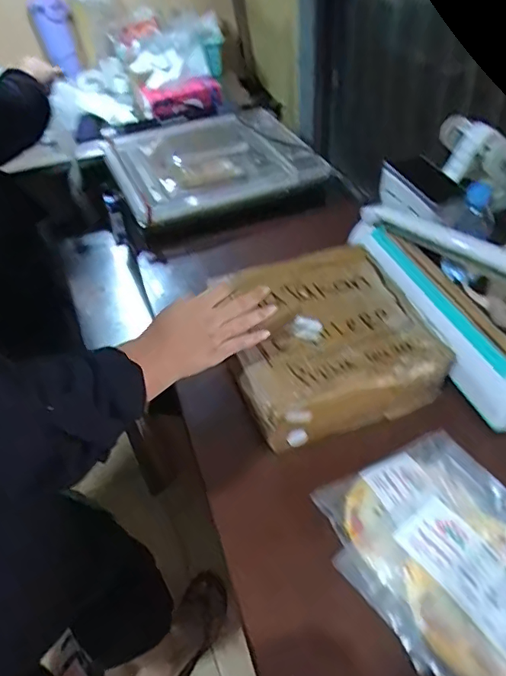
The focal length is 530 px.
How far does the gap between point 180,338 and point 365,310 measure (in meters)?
0.294

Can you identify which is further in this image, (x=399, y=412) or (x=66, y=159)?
(x=66, y=159)

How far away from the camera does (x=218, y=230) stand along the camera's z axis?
1.056 m

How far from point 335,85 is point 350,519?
1.403 metres

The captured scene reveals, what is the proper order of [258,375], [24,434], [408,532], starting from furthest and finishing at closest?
[258,375]
[408,532]
[24,434]

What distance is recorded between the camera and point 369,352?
27.17 inches

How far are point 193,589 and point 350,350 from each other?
2.847 ft

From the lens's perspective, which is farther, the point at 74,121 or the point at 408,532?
the point at 74,121

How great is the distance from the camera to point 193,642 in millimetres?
1198

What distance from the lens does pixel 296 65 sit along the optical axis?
5.271 feet

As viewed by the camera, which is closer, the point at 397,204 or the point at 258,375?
the point at 258,375

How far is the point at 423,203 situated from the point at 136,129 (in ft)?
2.400

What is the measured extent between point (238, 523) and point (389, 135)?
1355 millimetres

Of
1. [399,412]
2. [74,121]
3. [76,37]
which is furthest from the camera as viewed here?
[76,37]

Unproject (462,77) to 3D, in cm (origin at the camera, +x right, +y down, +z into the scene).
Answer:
(51.4, -64.0, 130.6)

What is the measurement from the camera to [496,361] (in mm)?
674

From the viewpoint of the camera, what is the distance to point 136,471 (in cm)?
137.5

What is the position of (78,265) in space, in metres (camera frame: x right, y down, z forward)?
(-0.431, -0.178, 1.314)

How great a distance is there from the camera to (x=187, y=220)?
1030 millimetres

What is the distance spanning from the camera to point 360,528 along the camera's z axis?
1.911 ft

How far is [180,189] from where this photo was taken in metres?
1.133

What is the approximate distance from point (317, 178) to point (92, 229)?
0.715m

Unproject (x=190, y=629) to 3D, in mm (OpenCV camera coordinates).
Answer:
(-144, 669, 1219)
